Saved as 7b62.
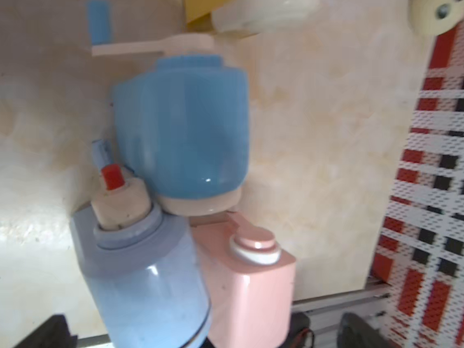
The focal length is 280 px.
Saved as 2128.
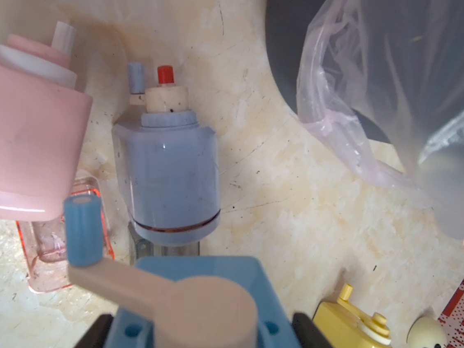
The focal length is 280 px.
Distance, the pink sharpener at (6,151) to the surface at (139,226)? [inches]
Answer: 3.0 in
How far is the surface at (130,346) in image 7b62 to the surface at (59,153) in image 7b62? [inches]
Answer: 4.3 in
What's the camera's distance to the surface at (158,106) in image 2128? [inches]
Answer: 5.9 in
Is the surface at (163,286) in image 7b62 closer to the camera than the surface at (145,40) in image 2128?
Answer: Yep
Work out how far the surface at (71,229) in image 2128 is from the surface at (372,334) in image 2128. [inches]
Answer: 15.1 in
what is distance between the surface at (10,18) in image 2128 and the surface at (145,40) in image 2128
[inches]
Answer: 3.4 in
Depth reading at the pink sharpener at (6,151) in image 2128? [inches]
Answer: 4.3 in
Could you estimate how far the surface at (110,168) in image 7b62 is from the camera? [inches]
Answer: 4.9 in
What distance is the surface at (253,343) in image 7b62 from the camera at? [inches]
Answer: 7.3 in
